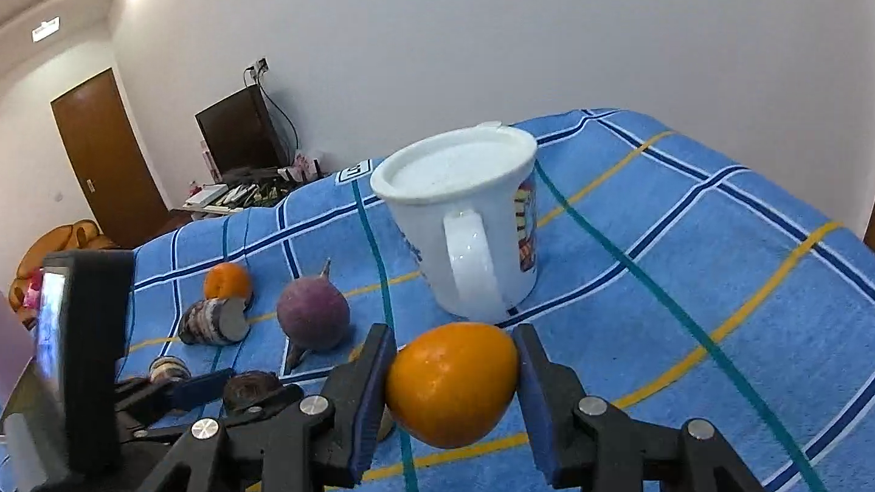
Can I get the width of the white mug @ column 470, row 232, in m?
Somewhere near 0.079 m.
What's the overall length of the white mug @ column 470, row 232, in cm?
Approximately 12.4 cm.
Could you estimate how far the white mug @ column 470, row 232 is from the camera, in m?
About 0.178 m from the camera.
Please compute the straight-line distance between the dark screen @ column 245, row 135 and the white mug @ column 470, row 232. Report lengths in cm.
~193.0 cm
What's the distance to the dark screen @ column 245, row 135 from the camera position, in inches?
It's about 66.4 in away.
